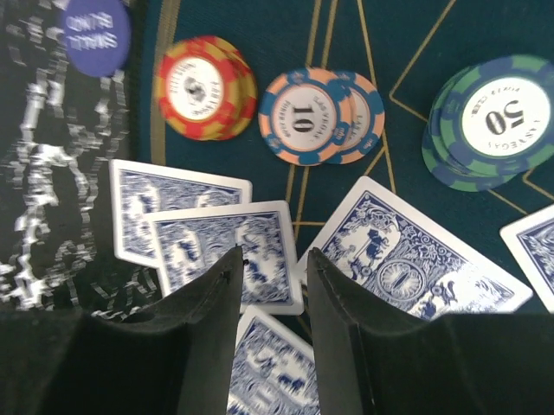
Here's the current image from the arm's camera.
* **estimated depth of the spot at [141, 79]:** 18.2 cm
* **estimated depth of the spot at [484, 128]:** 11.8 cm
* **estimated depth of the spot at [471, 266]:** 14.9 cm
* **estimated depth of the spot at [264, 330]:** 17.3 cm
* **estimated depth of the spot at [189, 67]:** 14.6 cm
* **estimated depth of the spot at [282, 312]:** 18.7 cm
